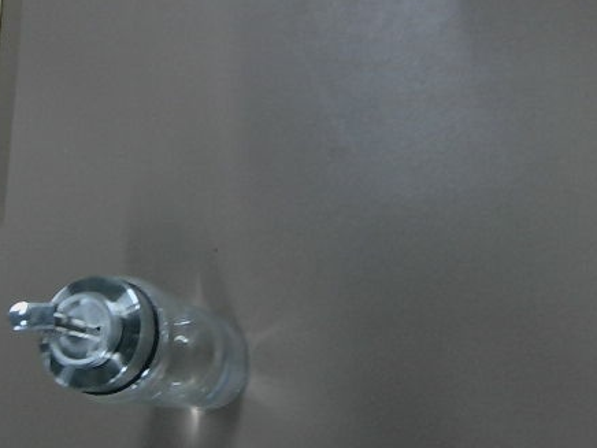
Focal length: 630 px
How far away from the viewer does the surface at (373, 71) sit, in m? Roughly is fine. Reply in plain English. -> As far as I can tell, the surface at (373, 71) is 0.47 m from the camera.
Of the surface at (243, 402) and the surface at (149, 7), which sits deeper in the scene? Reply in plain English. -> From the camera's viewpoint, the farther of the surface at (243, 402) and the surface at (149, 7) is the surface at (149, 7).
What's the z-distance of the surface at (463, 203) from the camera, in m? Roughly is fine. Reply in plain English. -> The depth of the surface at (463, 203) is 0.43 m.
